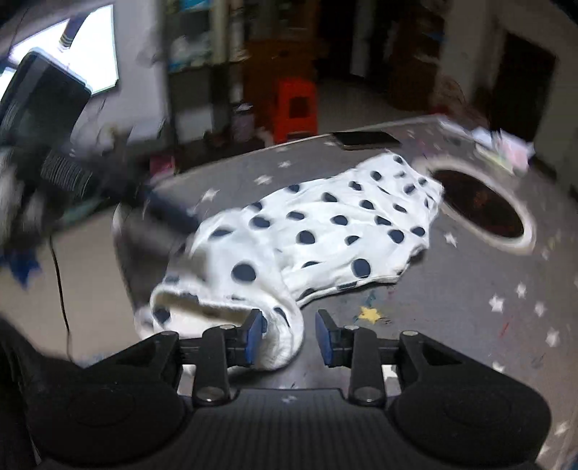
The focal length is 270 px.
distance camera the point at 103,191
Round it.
Estimated at 12 cm.
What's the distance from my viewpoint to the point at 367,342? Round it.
Roughly 8 cm.
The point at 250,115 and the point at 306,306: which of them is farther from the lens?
the point at 250,115
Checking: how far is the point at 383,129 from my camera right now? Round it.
Somewhere near 64 cm.
